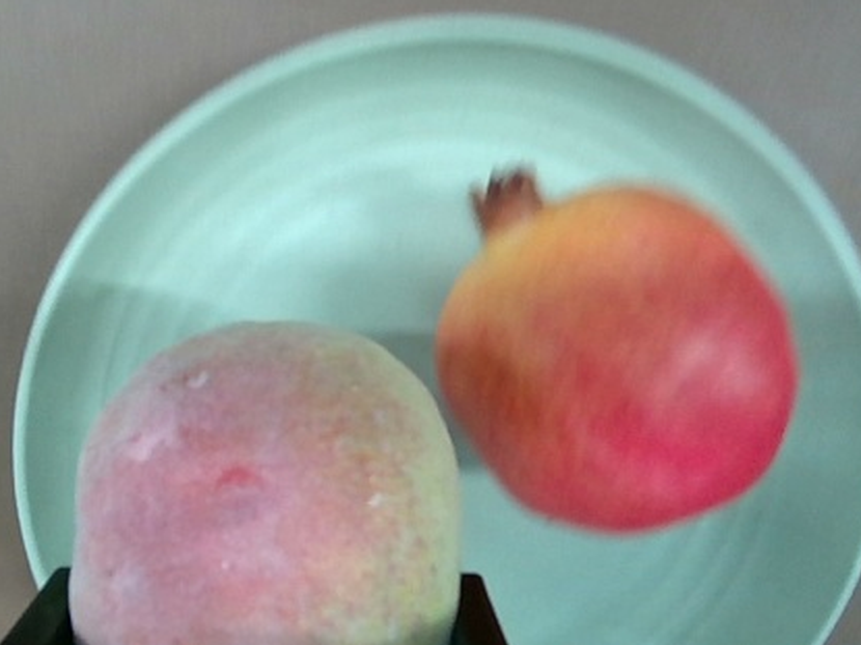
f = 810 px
A grasp on the red apple requires a jaw opening of about 7 centimeters.
Of the red apple and the green plate, the one in front from the camera's view is the red apple.
A straight line from the pale fruit seen at column 266, row 540 to the red apple seen at column 617, row 353 would be 8 centimeters long.
The pale fruit has a depth from the camera of 11 centimeters.
